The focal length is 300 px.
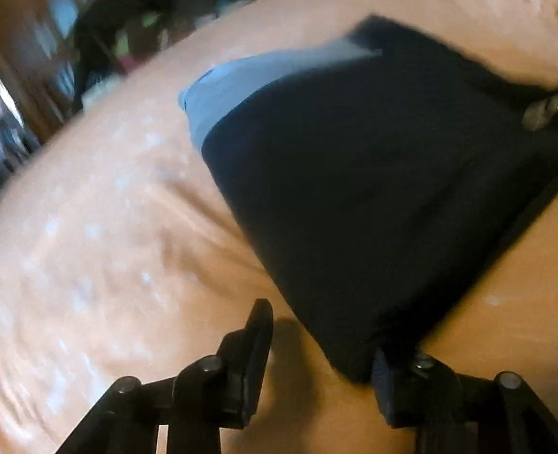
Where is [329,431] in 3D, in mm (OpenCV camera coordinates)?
(19, 90, 105)

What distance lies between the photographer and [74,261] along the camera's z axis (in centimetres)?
25.6

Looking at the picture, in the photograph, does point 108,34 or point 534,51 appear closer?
point 534,51

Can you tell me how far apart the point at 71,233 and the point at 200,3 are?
4.092ft

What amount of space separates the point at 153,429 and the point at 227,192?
17.3cm

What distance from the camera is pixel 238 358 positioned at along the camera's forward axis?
0.086 m

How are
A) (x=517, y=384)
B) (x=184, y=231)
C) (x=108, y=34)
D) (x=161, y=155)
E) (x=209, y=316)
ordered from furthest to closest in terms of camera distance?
1. (x=108, y=34)
2. (x=161, y=155)
3. (x=184, y=231)
4. (x=209, y=316)
5. (x=517, y=384)

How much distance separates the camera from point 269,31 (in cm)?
52.7

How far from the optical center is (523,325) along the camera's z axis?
0.099 metres

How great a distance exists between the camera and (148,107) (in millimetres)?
479

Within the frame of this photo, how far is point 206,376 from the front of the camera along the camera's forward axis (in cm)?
7.7

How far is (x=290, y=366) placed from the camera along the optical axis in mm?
131

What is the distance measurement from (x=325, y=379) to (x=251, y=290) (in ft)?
0.213

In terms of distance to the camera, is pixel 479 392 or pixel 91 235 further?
pixel 91 235

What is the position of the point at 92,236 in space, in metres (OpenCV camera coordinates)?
(-0.200, 0.009, 0.269)

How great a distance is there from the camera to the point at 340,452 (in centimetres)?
9.8

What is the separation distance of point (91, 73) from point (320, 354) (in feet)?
5.448
